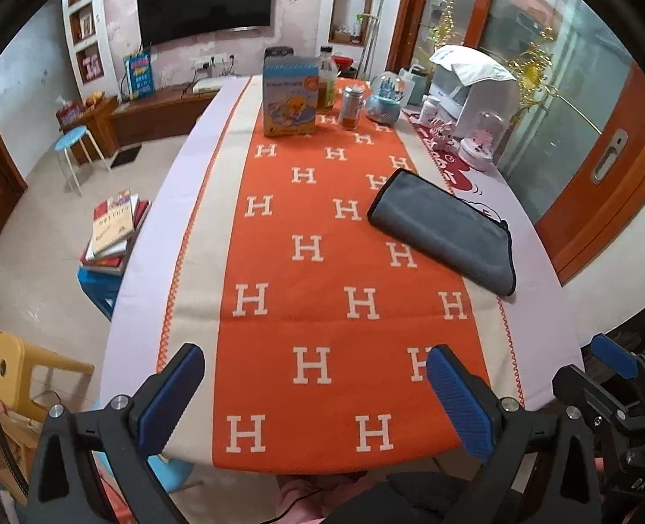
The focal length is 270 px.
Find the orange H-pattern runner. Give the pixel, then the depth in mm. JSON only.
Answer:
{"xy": [314, 281], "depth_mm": 368}

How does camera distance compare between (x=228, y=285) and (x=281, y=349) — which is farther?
(x=228, y=285)

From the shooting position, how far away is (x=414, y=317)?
0.355m

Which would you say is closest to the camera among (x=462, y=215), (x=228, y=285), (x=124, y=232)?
(x=228, y=285)

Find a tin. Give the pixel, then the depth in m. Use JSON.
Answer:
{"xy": [351, 106], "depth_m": 0.569}

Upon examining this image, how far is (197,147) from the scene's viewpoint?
0.528 m

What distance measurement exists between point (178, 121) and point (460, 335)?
2.290 metres

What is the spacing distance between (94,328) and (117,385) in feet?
3.759

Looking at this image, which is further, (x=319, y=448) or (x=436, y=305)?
(x=436, y=305)

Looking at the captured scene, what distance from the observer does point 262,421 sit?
0.259 metres

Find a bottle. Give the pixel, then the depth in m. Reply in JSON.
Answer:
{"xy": [327, 84], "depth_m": 0.589}

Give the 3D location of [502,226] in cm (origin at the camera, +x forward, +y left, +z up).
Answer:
(47.6, -39.1, 7.9)

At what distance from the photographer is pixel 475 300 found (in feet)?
1.249

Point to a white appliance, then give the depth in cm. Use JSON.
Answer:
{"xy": [473, 86], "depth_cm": 53.0}

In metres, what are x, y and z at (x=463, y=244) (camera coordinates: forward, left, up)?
(0.430, -0.253, 0.034)

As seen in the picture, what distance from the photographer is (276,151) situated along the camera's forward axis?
53.3 centimetres

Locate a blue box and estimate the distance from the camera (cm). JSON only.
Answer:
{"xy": [290, 98], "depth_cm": 49.6}

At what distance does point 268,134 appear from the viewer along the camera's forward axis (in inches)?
22.06

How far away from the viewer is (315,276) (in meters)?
0.374

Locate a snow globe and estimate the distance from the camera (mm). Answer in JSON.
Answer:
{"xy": [385, 99], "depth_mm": 613}

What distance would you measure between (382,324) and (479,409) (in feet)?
0.933

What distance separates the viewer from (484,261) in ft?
1.336

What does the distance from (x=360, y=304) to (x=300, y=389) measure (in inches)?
5.52
